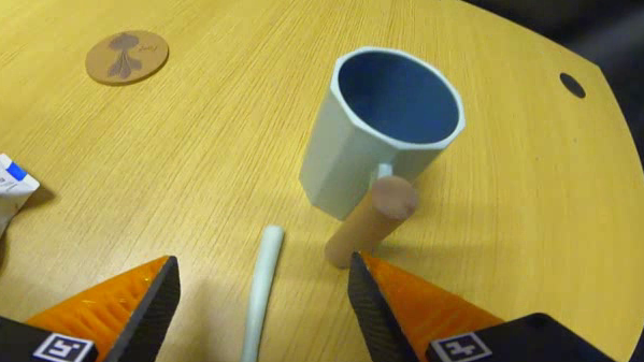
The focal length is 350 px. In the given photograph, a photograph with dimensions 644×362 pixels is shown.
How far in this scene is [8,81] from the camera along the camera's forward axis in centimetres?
22.4

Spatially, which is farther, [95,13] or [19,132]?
[95,13]

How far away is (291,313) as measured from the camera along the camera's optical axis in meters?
0.20

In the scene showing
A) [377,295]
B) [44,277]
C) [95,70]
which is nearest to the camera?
[377,295]

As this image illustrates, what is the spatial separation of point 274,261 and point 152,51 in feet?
0.84

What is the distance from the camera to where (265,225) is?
0.753ft

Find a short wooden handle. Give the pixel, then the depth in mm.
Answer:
[371, 221], 146 mm

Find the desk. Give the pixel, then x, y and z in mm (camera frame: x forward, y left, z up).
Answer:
(227, 47), at (316, 95, 152)

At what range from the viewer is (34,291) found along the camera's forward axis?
0.16m

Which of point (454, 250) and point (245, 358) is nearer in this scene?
point (245, 358)

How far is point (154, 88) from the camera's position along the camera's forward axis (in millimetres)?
267

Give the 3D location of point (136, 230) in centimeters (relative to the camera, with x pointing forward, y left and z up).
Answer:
(20.3, 12.0, -4.2)

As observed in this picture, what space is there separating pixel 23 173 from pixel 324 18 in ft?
1.22

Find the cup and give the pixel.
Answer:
[382, 133]

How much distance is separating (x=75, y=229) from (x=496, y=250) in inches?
12.67

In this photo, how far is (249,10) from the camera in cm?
35.8

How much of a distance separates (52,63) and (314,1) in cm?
33.5

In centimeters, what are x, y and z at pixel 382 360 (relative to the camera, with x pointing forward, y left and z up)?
(10.4, -2.3, -7.1)

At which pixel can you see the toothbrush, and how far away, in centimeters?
(252, 327), 18.7 centimeters

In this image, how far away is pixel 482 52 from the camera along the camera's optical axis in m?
0.41

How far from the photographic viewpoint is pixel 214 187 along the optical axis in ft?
0.77

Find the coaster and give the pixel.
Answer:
(126, 56)
